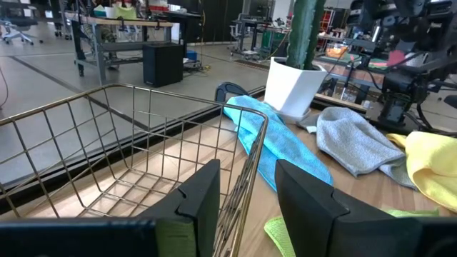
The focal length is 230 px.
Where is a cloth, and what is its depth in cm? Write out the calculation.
Pixel: (358, 145)
Edge pixels: (317, 114), (408, 186)
Apparent size = √((408 − 317)² + (186 − 114)²) = 116 px
Actual size ≈ 21.6 cm
Distance = focal length × actual size ÷ apparent size = 230 × 21.6 ÷ 116 = 42.8 cm
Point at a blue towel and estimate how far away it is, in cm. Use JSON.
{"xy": [284, 147], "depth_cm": 43.0}
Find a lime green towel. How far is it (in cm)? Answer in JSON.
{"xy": [275, 228], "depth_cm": 27.1}
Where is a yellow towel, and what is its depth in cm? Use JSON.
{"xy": [435, 179], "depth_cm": 37.0}
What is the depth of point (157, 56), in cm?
313.0
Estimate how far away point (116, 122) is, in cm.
229.6
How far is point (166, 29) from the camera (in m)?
3.477
